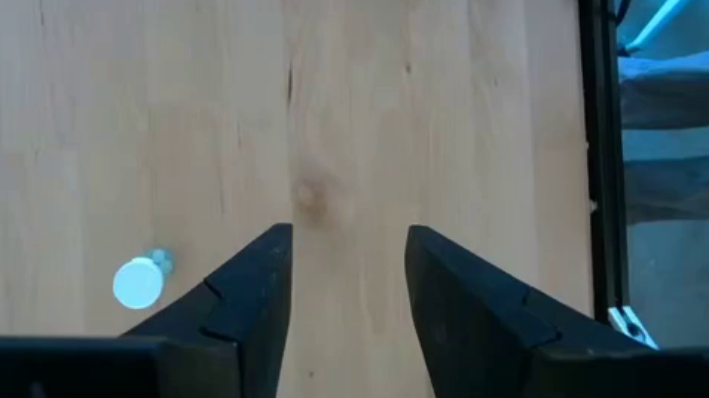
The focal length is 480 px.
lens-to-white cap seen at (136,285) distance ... 265mm
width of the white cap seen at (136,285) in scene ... 27mm
